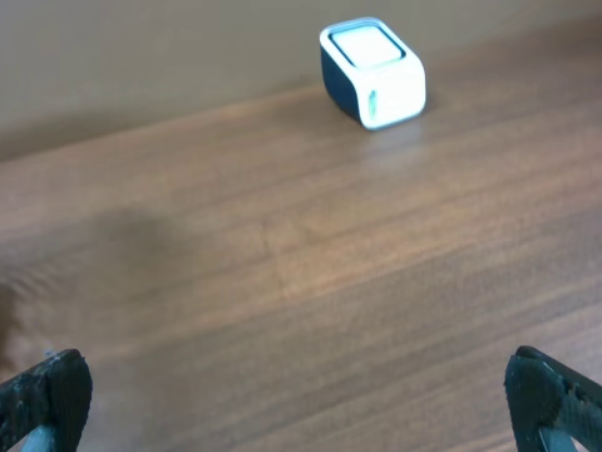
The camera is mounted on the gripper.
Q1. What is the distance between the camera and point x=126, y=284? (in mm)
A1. 328 millimetres

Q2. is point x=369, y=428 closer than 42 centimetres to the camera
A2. yes

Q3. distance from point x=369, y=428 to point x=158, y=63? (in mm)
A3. 495 millimetres

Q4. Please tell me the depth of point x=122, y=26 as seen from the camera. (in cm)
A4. 48.8 centimetres

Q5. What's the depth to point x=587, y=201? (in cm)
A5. 33.3 centimetres

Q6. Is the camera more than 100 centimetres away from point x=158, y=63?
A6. no

